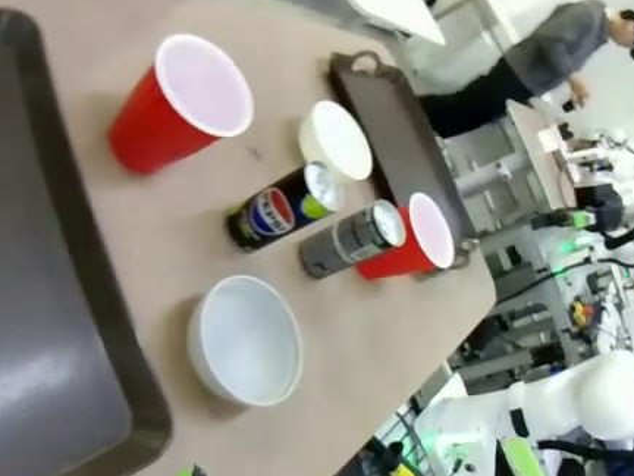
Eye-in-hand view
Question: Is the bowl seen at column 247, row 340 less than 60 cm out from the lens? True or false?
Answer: true

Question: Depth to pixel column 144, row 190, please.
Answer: 46.2 cm

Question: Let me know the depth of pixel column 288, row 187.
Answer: 47.4 cm

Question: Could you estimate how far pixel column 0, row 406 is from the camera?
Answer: 29.1 cm

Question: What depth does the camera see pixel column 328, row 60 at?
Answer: 84.8 cm

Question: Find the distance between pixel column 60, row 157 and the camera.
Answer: 38.3 cm

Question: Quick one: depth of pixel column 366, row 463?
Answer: 76.7 cm

